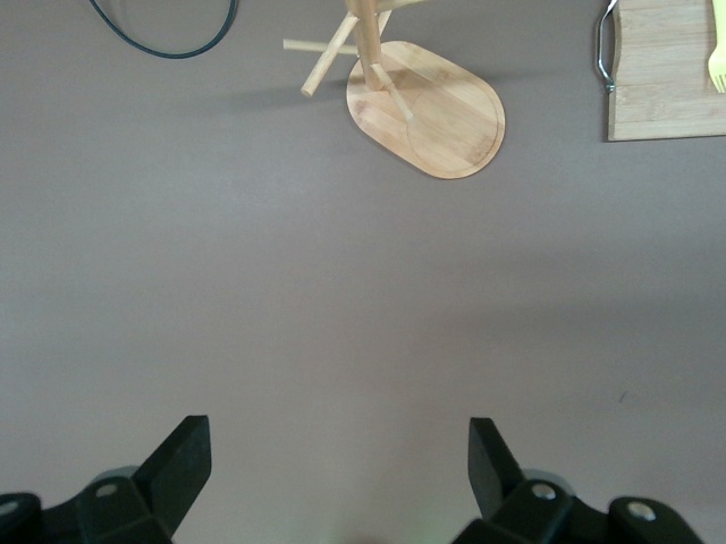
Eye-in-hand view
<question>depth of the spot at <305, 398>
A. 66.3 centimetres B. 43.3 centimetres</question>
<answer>A.</answer>
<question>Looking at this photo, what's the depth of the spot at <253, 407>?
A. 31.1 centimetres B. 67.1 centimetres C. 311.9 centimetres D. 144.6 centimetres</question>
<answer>B.</answer>
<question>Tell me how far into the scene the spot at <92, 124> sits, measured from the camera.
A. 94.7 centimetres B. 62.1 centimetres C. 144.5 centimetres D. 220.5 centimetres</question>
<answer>B.</answer>
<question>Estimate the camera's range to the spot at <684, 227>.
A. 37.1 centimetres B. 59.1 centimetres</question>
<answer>B.</answer>
